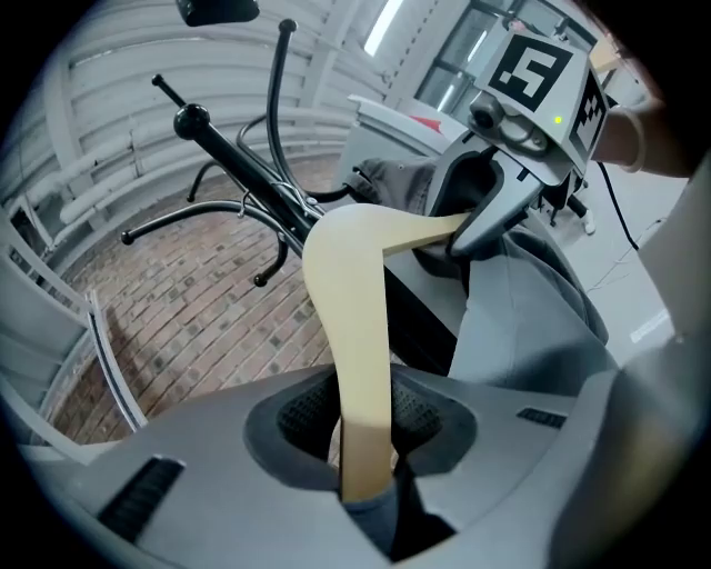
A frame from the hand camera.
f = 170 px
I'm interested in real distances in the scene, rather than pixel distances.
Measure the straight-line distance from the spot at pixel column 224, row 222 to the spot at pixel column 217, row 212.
Roughly 10.5cm in a straight line.
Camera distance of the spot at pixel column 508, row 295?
Maybe 10.9cm.
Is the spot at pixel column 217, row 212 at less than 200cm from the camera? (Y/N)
Y
